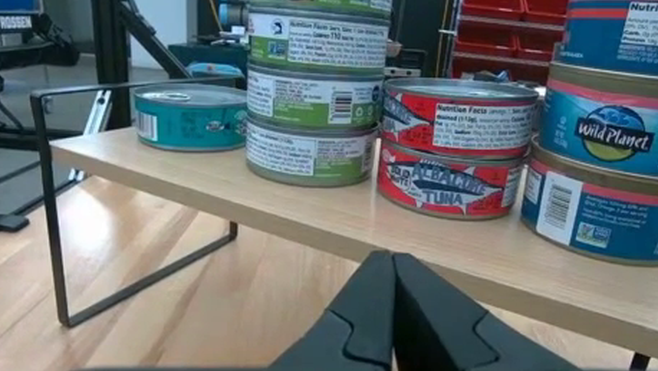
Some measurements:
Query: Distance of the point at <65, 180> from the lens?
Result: 64.4 cm
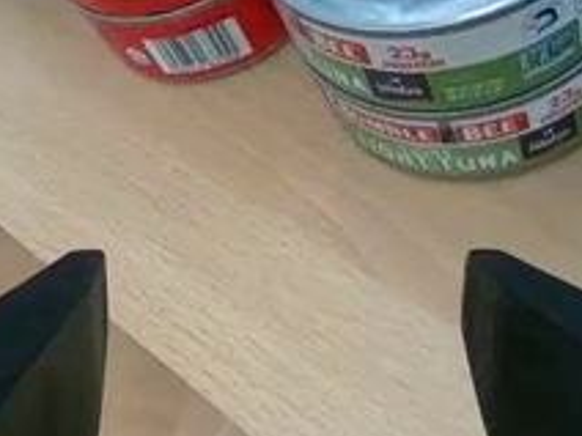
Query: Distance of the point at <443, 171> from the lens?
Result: 22.6 cm
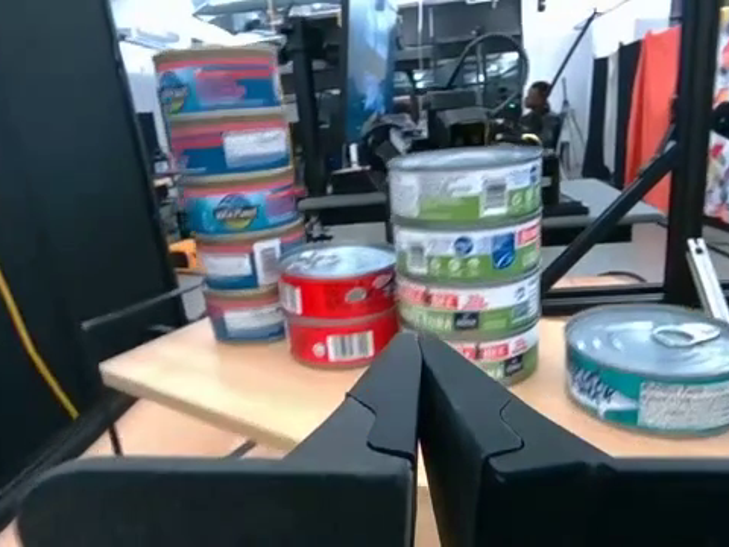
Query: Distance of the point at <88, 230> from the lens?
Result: 161.8 cm
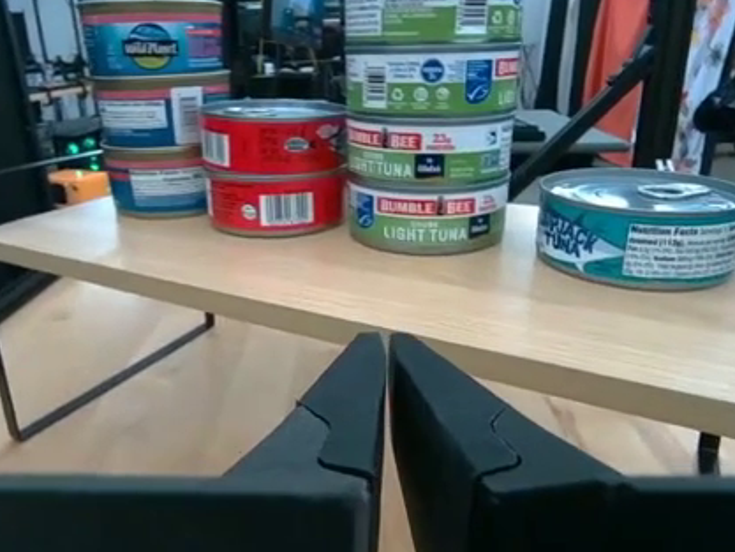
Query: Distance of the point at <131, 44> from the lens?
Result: 31.7 cm
